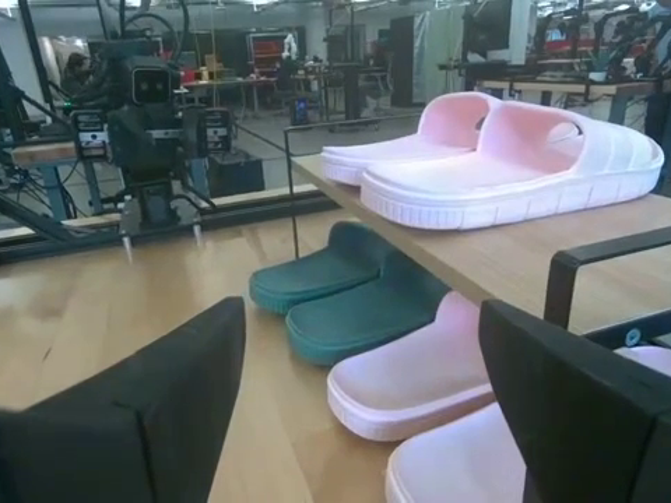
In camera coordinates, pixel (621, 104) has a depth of 278.5 cm.
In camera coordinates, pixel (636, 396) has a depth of 6.4 cm.
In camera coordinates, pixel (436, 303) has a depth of 44.1 cm.
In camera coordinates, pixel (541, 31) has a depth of 328.5 cm.
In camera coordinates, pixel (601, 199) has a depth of 30.6 cm.
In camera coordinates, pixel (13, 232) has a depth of 66.0 cm.
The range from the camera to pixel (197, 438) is 7.5 cm.
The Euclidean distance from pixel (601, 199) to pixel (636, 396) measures 28.4 cm.
